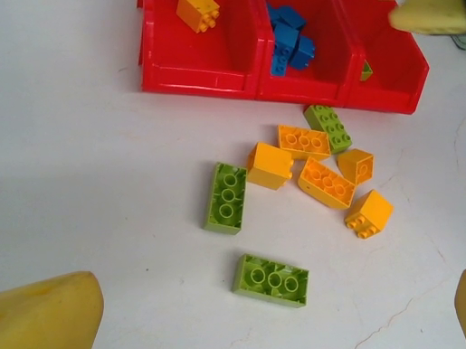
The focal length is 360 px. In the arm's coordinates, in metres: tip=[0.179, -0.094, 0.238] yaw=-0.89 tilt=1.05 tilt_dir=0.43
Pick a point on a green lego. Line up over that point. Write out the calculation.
Green lego: pixel (264, 279)
Going straight down, the gripper lands at: (160, 345)
Offset right in the picture ≈ 0.080 m
Offset up in the picture ≈ 0.053 m
Picture right, in the arm's axes = (cos(yaw), sin(yaw)) = (cos(-0.89), sin(-0.89)) = (0.629, -0.777)
Picture up, in the arm's axes = (-sin(yaw), cos(yaw)) = (0.777, 0.629)
Move = offset right × picture right + offset up × picture up = 0.080 × (0.629, -0.777) + 0.053 × (0.777, 0.629) = (0.092, -0.029) m
New position = tip + move = (0.179, -0.094) + (0.092, -0.029) = (0.271, -0.123) m
Distance to move = √(0.092² + (-0.029)²) = 0.096 m
Lined up already (within 0.02 m)? 0.096 ≥ 0.02, so no
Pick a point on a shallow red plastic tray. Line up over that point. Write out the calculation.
Shallow red plastic tray: pixel (223, 61)
Going straight down, the gripper lands at: (160, 345)
Offset right in the picture ≈ 0.027 m
Offset up in the picture ≈ 0.310 m
Picture right, in the arm's axes = (cos(yaw), sin(yaw)) = (cos(-0.89), sin(-0.89)) = (0.629, -0.777)
Picture up, in the arm's axes = (-sin(yaw), cos(yaw)) = (0.777, 0.629)
Move = offset right × picture right + offset up × picture up = 0.027 × (0.629, -0.777) + 0.310 × (0.777, 0.629) = (0.258, 0.174) m
New position = tip + move = (0.179, -0.094) + (0.258, 0.174) = (0.437, 0.080) m
Distance to move = √(0.258² + 0.174²) = 0.311 m
Lined up already (within 0.02 m)? 0.311 ≥ 0.02, so no
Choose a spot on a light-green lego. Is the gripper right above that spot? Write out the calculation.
Light-green lego: pixel (322, 118)
Going straight down, the gripper lands at: (160, 345)
Offset right in the picture ≈ 0.149 m
Offset up in the picture ≈ 0.245 m
Picture right, in the arm's axes = (cos(yaw), sin(yaw)) = (cos(-0.89), sin(-0.89)) = (0.629, -0.777)
Picture up, in the arm's axes = (-sin(yaw), cos(yaw)) = (0.777, 0.629)
Move = offset right × picture right + offset up × picture up = 0.149 × (0.629, -0.777) + 0.245 × (0.777, 0.629) = (0.284, 0.038) m
New position = tip + move = (0.179, -0.094) + (0.284, 0.038) = (0.463, -0.056) m
Distance to move = √(0.284² + 0.038²) = 0.287 m
Lined up (within 0.02 m)? 0.287 ≥ 0.02, so no
